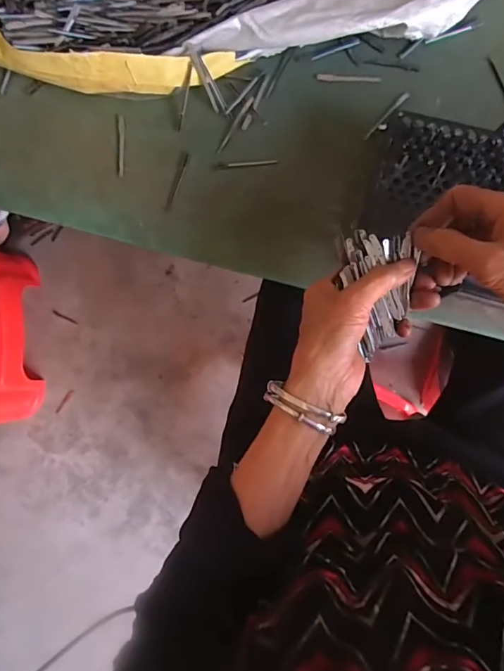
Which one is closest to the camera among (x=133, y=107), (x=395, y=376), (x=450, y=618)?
(x=450, y=618)

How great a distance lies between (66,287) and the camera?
1082 millimetres

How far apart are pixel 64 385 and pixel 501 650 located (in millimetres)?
1043

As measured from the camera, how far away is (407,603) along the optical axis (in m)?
0.264

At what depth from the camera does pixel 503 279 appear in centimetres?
28.5

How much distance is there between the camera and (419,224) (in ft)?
1.101

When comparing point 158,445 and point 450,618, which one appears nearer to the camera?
point 450,618

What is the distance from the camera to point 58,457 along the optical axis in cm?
109.7

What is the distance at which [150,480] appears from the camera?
108.0 cm

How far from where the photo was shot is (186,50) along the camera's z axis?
17.11 inches

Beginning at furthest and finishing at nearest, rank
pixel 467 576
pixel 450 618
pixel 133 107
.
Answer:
pixel 133 107 > pixel 467 576 > pixel 450 618

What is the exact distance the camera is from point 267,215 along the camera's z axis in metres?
0.465

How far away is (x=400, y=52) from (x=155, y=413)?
0.885 meters

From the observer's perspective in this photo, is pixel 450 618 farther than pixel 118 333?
No

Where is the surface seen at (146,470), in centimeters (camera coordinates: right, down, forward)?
(-24.9, 31.8, 108.1)

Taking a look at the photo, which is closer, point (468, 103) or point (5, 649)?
point (468, 103)

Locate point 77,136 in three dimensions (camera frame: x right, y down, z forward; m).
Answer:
(-0.188, -0.216, 0.474)

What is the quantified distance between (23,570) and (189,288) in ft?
2.515

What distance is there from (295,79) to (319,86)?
1.06 inches

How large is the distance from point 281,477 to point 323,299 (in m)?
0.136

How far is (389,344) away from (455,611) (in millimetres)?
836

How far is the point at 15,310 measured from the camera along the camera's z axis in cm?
95.4

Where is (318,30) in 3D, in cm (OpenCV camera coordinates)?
(6.6, -30.1, 41.8)
